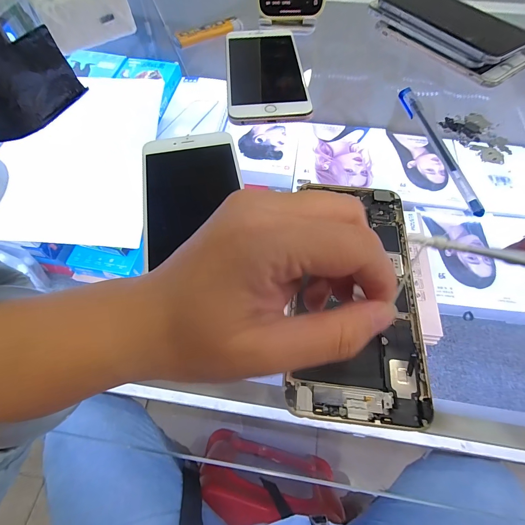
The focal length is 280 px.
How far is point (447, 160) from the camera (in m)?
0.237
